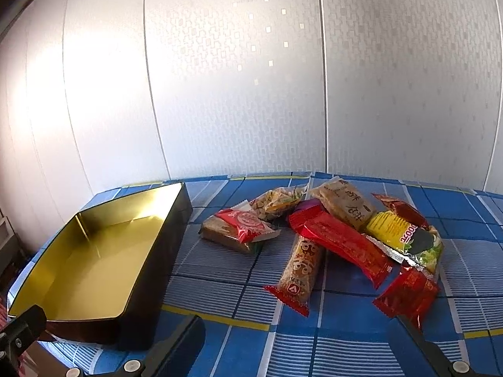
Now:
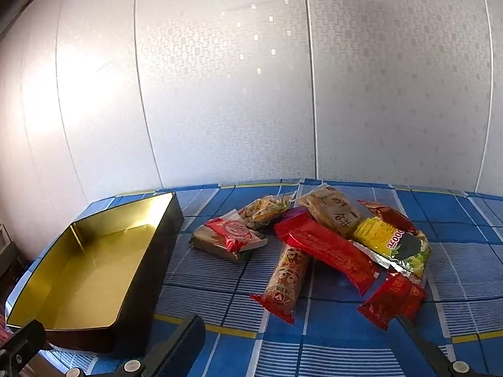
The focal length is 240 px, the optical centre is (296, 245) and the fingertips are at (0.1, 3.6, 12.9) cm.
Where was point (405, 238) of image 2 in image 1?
[418, 232]
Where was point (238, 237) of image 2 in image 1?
[251, 227]
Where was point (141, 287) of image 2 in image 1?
[148, 278]
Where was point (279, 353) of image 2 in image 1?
[293, 346]
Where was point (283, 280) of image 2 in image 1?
[298, 272]
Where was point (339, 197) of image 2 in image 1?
[352, 190]
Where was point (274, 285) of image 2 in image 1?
[288, 276]
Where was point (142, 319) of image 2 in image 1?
[149, 311]
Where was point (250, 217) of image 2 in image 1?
[261, 208]
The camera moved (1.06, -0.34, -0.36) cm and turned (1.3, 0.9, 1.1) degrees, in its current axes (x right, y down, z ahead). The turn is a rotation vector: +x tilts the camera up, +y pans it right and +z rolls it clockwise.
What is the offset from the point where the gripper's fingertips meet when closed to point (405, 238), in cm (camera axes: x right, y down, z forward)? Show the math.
In image 1: (418, 232)
Lens distortion: too large to triangulate
Estimated depth ≈ 24.9 cm
Right of the camera ≈ 12.3 cm
Down from the camera ≈ -0.8 cm
Offset = (right, down, depth) − fingertips = (12.3, -0.8, 24.9) − (0.1, 3.6, 12.9) = (12.2, -4.4, 12.0) cm
Between the fingers? no
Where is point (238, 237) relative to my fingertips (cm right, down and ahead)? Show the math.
In image 1: (251, 227)
Lens distortion: small
Without the rotation = (251, 227) rotated by (-1.3, -0.9, -1.1) degrees = (247, 233)
Disparity in x = 247 − 238 = 9 px, too small to triangulate
Estimated depth ≈ 26.8 cm
Right of the camera = (x − centre x) × depth / focal length = (238 − 296) × 26.8 / 240 = -6.5 cm
Down from the camera = (y − centre y) × depth / focal length = (237 − 245) × 26.8 / 240 = -0.9 cm
Offset = (right, down, depth) − fingertips = (-6.5, -0.9, 26.8) − (0.1, 3.6, 12.9) = (-6.6, -4.5, 13.9) cm
Between the fingers? no
